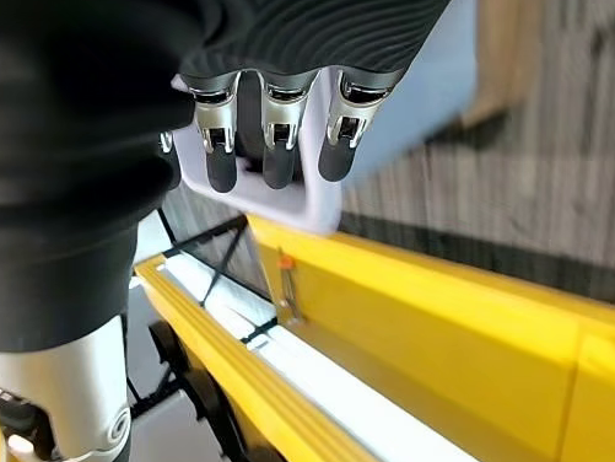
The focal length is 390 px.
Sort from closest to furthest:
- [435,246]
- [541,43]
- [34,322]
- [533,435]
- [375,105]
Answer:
[34,322] → [375,105] → [541,43] → [533,435] → [435,246]

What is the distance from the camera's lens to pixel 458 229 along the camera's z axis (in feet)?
2.575

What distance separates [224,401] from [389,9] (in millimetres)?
747

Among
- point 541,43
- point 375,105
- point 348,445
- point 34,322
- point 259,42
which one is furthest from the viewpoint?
point 541,43

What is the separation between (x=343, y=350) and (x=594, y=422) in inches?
19.60

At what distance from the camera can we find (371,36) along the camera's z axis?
0.084m

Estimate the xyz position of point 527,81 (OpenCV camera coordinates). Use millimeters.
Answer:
(302, -208, 590)

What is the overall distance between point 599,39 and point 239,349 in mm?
637

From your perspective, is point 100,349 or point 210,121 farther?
point 210,121

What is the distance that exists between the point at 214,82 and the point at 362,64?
0.058 m

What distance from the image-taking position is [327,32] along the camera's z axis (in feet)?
0.258

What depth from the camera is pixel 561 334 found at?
0.544m

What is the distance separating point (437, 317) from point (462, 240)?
0.593 feet

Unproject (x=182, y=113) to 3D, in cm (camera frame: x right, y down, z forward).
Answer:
(-2.1, -1.9, 6.2)

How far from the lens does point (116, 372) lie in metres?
0.069

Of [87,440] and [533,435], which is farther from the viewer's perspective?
[533,435]

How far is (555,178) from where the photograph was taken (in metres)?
0.632

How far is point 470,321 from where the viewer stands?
2.104 feet

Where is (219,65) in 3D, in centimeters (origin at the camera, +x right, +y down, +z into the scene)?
(-2.1, -3.9, 8.9)

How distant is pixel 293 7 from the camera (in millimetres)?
70

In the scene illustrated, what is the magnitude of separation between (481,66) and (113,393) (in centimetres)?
54.4

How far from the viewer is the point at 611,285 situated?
645 mm

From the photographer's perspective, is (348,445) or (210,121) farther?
(348,445)
